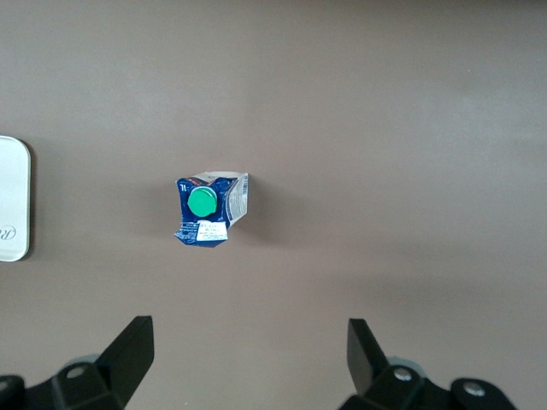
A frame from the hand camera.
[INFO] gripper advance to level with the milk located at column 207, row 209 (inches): 8.2
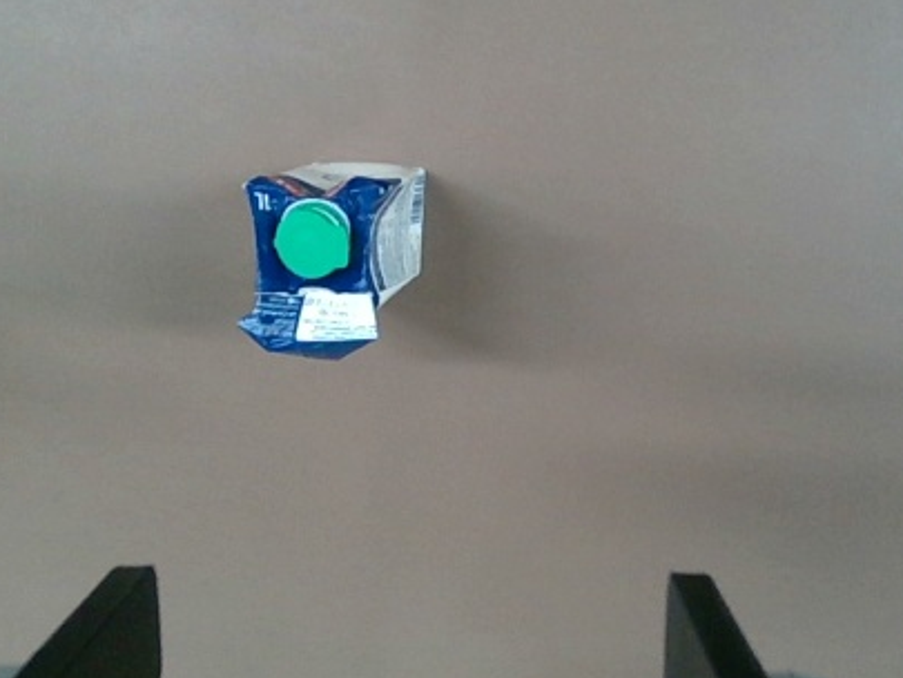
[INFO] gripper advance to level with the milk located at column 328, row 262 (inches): 8.2
